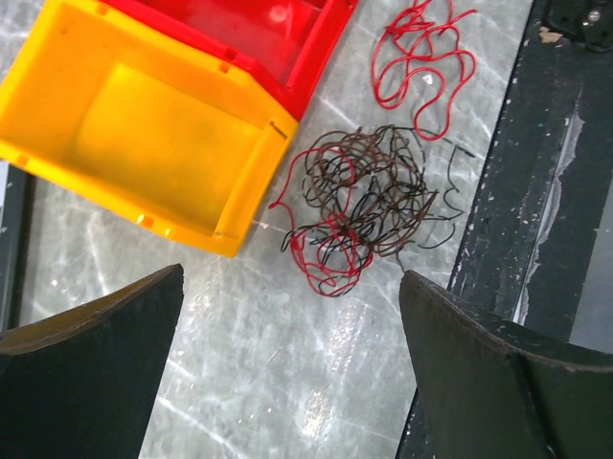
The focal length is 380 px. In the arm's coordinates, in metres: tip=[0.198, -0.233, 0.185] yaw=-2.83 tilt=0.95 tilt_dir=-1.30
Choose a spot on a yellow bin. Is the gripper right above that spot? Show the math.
Yellow bin: at (141, 123)
Where the gripper would land: (287, 266)
Error right in the image ≈ -0.125 m
Error up in the image ≈ 0.119 m
Image right, in the arm's axes = (cos(yaw), sin(yaw)) = (cos(-2.83), sin(-2.83)) = (-0.952, -0.307)
Image up, in the arm's axes = (-sin(yaw), cos(yaw)) = (0.307, -0.952)
Move = error right × image right + error up × image up = -0.125 × (-0.952, -0.307) + 0.119 × (0.307, -0.952) = (0.156, -0.075) m
New position = tip + move = (0.198, -0.233) + (0.156, -0.075) = (0.354, -0.308) m
Distance to move = √(0.156² + (-0.075)²) = 0.173 m
Lined up (within 0.02 m)? 0.173 ≥ 0.02, so no
